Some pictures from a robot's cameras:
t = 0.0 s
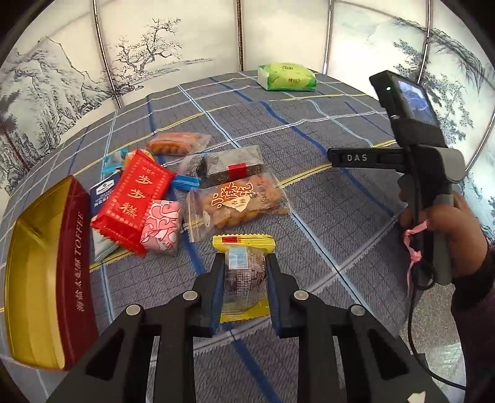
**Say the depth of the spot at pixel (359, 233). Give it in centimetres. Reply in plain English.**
Somewhere near 16.9 cm.

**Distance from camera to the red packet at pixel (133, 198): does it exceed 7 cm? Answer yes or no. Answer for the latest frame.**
Yes.

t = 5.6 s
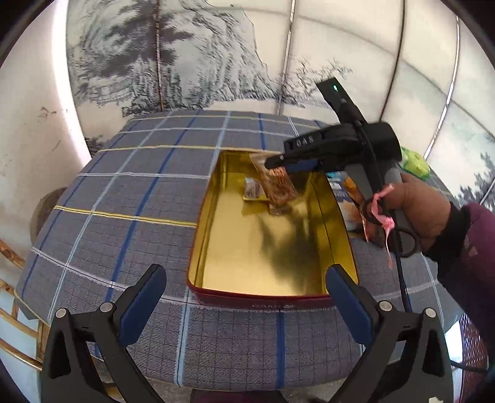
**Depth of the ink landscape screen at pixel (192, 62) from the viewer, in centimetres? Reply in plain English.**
The depth is 53.0 cm.

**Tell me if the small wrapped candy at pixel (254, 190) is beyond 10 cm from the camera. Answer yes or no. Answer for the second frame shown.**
Yes.

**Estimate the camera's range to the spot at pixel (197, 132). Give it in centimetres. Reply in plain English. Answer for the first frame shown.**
Somewhere near 28.1 cm.

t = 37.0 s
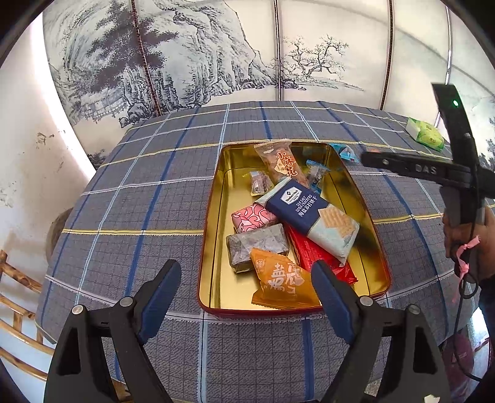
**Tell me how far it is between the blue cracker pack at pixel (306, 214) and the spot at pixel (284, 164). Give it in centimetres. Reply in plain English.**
8.5 cm

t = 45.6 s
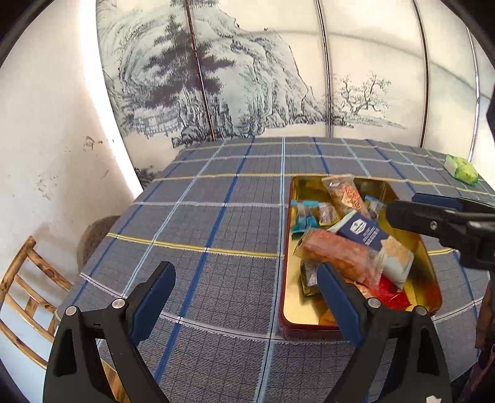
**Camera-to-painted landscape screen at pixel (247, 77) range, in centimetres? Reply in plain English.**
Estimated at 58.8 cm.

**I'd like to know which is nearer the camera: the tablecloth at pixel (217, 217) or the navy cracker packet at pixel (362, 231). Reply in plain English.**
It looks like the navy cracker packet is nearer.

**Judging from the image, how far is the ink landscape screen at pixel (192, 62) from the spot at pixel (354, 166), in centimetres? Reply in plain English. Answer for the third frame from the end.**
69.1 cm

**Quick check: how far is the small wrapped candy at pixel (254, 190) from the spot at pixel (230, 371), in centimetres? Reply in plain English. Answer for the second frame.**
I'd say 24.4 cm.

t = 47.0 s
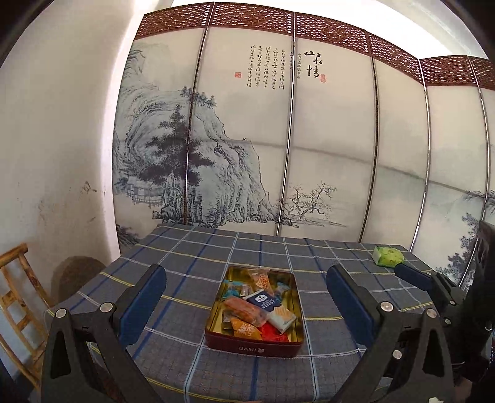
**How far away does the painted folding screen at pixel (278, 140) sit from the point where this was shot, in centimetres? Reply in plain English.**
Its depth is about 87.3 cm.

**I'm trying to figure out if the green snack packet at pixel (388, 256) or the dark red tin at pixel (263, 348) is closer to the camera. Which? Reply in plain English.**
I'd say the dark red tin.

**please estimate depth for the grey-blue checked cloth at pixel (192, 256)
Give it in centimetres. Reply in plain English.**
Roughly 59.8 cm.

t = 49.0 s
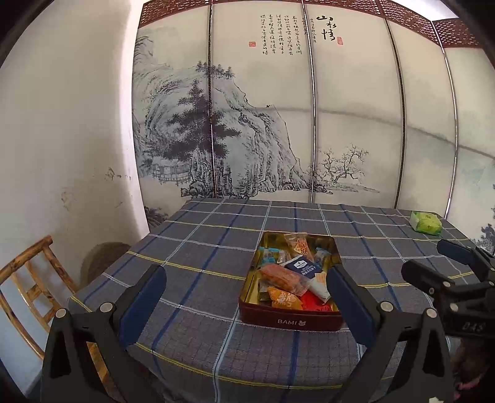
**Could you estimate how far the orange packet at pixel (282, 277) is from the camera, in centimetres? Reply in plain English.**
30.8 cm, roughly.

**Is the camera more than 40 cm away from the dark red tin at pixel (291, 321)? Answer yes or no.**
No.

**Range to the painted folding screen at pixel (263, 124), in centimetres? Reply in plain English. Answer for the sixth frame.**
Roughly 81.4 cm from the viewpoint.

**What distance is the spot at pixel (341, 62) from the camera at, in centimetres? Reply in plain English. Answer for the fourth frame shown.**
Looks like 49.2 cm.

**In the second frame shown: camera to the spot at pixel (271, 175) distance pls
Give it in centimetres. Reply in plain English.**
I'd estimate 28.3 cm.

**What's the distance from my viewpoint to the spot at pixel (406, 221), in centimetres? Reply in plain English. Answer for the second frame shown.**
13.8 cm or so.

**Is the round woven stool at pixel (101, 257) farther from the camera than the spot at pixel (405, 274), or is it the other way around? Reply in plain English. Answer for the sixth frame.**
That's the round woven stool at pixel (101, 257).

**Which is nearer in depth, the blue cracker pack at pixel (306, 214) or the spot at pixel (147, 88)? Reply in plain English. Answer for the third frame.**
the blue cracker pack at pixel (306, 214)

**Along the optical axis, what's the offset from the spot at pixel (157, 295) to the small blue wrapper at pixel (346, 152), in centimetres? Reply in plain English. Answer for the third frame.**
Roughly 22.8 cm farther from the camera.

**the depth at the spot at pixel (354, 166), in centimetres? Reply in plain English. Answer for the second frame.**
18.0 cm from the camera.

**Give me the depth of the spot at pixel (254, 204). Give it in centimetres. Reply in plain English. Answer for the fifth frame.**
95.5 cm, roughly.

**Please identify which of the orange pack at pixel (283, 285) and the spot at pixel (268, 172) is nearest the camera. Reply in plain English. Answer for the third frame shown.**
It looks like the orange pack at pixel (283, 285) is nearer.

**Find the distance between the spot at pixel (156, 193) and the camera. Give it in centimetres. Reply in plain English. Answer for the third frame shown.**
About 29.8 cm.

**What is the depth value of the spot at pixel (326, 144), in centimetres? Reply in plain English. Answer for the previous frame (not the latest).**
Estimated at 86.0 cm.

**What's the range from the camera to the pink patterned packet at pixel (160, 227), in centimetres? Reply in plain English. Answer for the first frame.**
About 15.1 cm.

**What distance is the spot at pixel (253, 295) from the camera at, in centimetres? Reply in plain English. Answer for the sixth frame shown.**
The camera is 32.6 cm from the spot at pixel (253, 295).

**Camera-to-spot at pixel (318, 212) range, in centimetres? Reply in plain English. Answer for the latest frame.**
Roughly 69.5 cm.

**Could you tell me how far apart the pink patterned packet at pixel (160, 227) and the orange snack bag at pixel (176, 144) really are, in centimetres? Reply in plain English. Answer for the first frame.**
About 13.6 cm apart.

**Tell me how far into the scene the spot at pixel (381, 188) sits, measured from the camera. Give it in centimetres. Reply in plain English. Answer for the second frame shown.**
About 15.2 cm from the camera.

